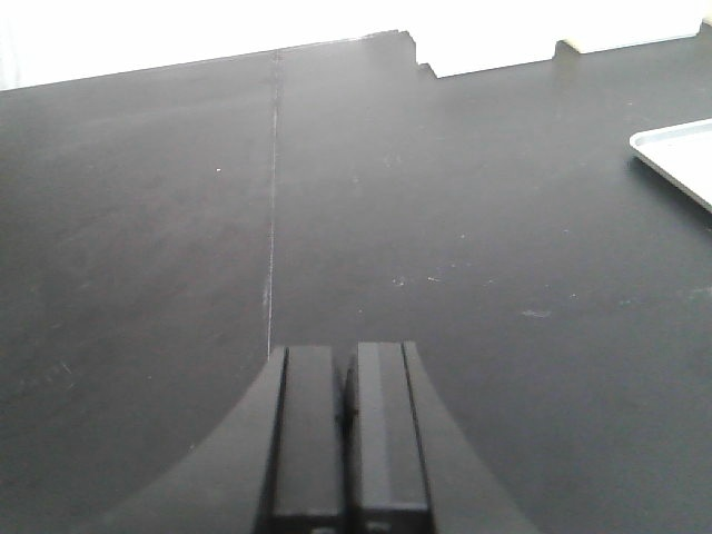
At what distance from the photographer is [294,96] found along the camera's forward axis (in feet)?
2.009

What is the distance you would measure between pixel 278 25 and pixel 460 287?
1.835 feet

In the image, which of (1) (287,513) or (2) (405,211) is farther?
(2) (405,211)

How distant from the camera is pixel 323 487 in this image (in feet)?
0.252

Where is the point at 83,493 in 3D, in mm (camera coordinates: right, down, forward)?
(-115, 112, 246)

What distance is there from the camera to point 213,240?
39.7 centimetres

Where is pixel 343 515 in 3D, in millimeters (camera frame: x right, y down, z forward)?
(0, 36, 73)

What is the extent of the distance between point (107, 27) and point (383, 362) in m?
0.769

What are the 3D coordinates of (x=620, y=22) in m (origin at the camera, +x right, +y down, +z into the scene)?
(0.289, -0.228, 0.574)

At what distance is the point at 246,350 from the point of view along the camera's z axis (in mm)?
303

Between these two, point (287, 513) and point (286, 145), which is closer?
point (287, 513)

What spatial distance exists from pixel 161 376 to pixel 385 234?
0.169 m

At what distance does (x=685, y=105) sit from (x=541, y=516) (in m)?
0.403

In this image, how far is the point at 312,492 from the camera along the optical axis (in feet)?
0.250

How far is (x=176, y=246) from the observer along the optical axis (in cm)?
39.7

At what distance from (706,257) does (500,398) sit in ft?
0.526

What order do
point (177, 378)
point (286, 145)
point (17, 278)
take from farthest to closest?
point (286, 145)
point (17, 278)
point (177, 378)

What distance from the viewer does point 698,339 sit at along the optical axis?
270mm

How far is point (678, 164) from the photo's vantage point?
0.393 m

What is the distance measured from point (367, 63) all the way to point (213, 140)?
9.18 inches

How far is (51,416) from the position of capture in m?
0.283

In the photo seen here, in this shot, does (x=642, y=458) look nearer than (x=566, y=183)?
Yes

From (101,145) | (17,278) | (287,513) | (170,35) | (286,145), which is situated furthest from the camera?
(170,35)
